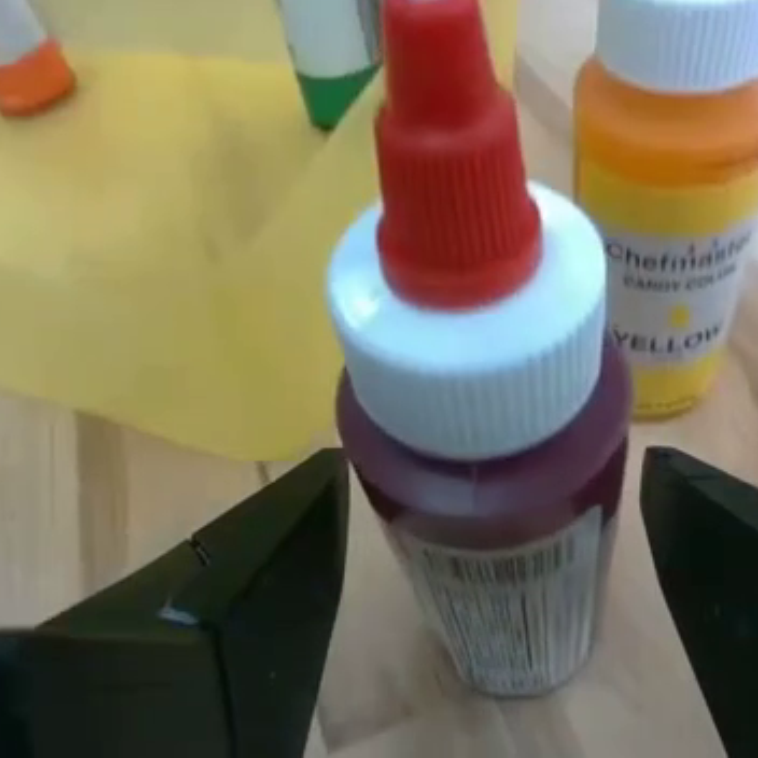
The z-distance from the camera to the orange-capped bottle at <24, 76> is 10.9 inches.
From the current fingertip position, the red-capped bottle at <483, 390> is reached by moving 0.3 inches to the left, 1.2 inches up and 1.5 inches back.
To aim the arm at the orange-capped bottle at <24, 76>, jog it 7.0 inches to the left and 2.6 inches up.
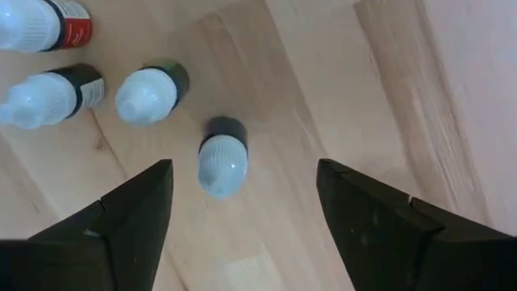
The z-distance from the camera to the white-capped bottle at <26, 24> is 3.6 inches.
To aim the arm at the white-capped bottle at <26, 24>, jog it 2.7 inches to the left and 2.0 inches up.
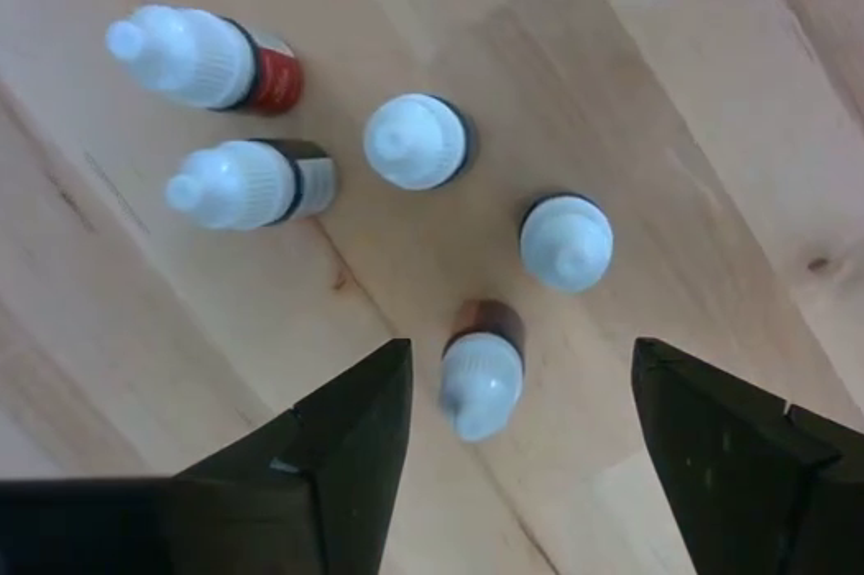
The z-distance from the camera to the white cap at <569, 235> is 3.7 inches.
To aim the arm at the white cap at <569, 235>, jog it 0.2 inches to the right and 1.2 inches up.
